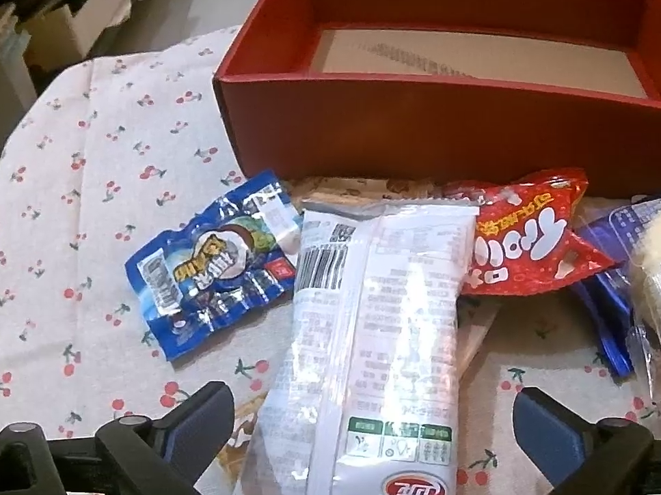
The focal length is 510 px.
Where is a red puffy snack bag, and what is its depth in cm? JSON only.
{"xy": [527, 249], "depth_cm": 21.3}
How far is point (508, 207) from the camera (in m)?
0.235
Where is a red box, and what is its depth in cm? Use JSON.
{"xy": [295, 119], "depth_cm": 23.9}
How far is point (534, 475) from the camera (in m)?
0.184
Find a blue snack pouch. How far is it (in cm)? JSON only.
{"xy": [197, 276], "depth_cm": 22.2}
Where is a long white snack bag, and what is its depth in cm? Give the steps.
Location: (352, 449)
Endpoints: (283, 365), (457, 379)
Size in pixels = sqrt((457 - 283)^2 + (379 - 365)^2) = 175 px
True size: about 5.6 cm
Distance = focal length * true size / size in pixels = 510 * 5.6 / 175 = 16.3 cm
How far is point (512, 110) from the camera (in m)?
0.224
